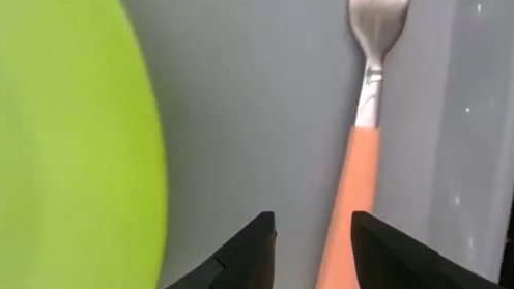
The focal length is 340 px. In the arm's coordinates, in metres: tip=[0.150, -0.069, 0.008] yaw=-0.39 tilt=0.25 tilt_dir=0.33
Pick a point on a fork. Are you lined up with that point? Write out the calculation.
Fork: at (378, 1)
Where the gripper would land: (304, 205)
Gap right in the picture ≈ 0.028 m
Gap up in the picture ≈ 0.075 m
Picture right, in the arm's axes = (cos(yaw), sin(yaw)) = (cos(-0.39), sin(-0.39)) = (0.925, -0.380)
Picture up, in the arm's axes = (-sin(yaw), cos(yaw)) = (0.380, 0.925)
Move = gap right × picture right + gap up × picture up = 0.028 × (0.925, -0.380) + 0.075 × (0.380, 0.925) = (0.054, 0.059) m
Goal = tip + move = (0.150, -0.069) + (0.054, 0.059) = (0.204, -0.010) m
Length of the move = √(0.054² + 0.059²) = 0.080 m
Lined up (within 0.02 m)? 0.080 ≥ 0.02, so no
